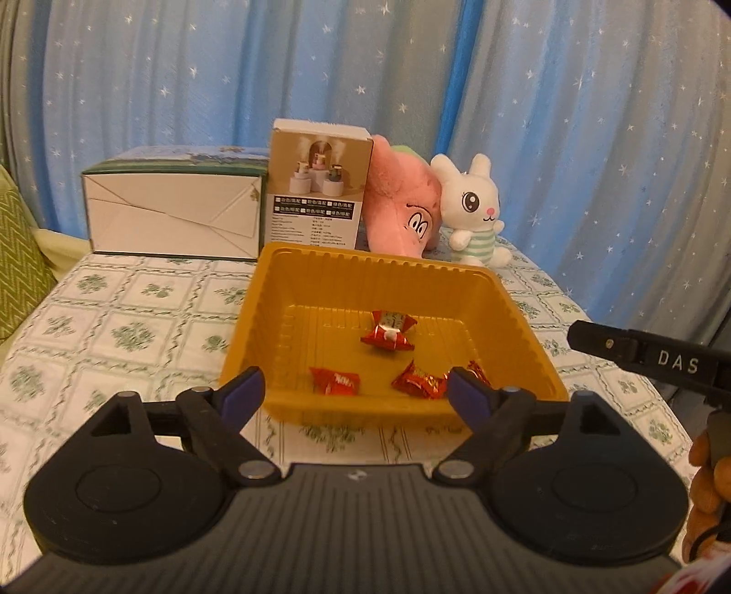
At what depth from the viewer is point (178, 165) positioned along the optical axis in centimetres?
39.2

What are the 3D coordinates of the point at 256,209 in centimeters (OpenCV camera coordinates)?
(-13.1, -10.5, 42.5)

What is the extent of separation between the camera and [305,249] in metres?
0.37

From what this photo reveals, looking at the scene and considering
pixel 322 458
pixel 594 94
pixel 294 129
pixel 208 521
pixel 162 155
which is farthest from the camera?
pixel 594 94

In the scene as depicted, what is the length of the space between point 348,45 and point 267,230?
1.481 ft

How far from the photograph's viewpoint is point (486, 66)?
53.5 centimetres

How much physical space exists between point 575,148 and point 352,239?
616 mm

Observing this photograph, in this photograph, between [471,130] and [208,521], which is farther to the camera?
[471,130]

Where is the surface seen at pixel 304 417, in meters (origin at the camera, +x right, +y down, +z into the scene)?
(-0.040, 0.098, 0.246)

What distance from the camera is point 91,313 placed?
0.31 meters

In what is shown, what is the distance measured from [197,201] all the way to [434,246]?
1.233 feet

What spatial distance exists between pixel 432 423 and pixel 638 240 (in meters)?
0.93

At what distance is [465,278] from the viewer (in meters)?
0.40

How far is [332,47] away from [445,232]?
455 millimetres

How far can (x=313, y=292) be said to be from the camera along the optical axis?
38.7 centimetres

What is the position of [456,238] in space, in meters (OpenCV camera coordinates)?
(0.148, -0.076, 0.491)

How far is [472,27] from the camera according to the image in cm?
49.9

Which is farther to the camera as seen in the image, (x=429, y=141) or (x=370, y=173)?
(x=429, y=141)

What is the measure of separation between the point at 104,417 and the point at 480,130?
72.1 cm

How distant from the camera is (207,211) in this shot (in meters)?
0.41

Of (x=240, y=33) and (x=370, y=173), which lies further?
(x=240, y=33)

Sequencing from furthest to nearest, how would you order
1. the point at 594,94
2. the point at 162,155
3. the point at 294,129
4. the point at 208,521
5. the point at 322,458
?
the point at 594,94 → the point at 162,155 → the point at 294,129 → the point at 322,458 → the point at 208,521

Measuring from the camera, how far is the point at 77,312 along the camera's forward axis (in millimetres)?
301
